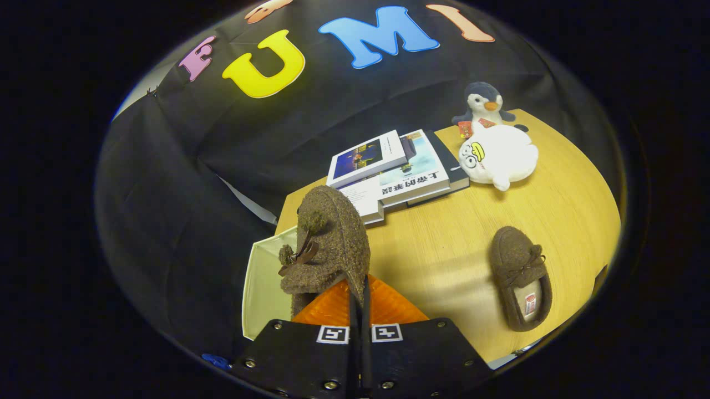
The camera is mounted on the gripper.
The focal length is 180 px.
Point (329,161) appears at a camera distance of 78.3 cm.
Relative to the camera, point (417,306) sits at a depth of 28.0 cm.
The vector from point (329,161) to point (417,306) has a length of 71.4 cm.
Relative to the camera, point (497,228) sits at a depth of 28.6 cm.
Looking at point (265,187) and point (265,310), what sits nearer the lens is point (265,310).
